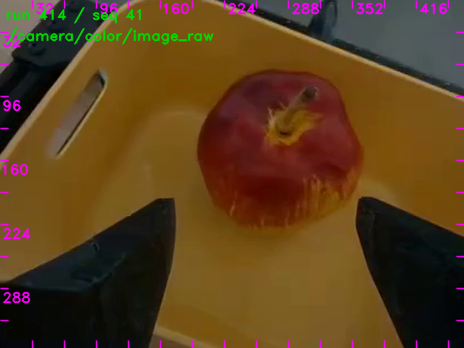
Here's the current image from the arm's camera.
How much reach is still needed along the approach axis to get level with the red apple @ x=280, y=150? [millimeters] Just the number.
37
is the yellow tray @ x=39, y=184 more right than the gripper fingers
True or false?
False
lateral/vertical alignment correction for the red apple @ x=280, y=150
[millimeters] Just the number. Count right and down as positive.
(6, -8)
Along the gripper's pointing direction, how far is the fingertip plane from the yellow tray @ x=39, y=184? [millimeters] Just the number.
34
